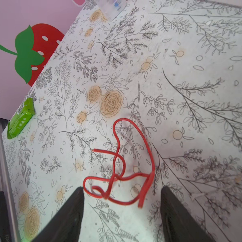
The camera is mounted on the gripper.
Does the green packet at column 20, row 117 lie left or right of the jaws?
left
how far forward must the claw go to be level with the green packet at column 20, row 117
19.2 cm
